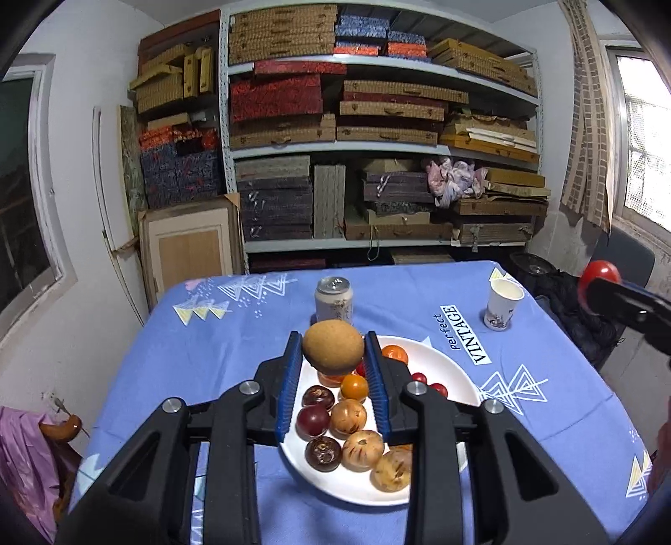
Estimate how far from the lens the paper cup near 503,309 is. 39.9 centimeters
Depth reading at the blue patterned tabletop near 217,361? 39.0 centimeters
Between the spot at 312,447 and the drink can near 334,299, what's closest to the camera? the spot at 312,447
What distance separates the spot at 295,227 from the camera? 139.1 centimeters
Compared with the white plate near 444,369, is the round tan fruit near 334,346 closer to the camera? yes
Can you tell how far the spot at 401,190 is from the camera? 129.5 centimeters
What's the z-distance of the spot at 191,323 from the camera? 47.2 centimeters
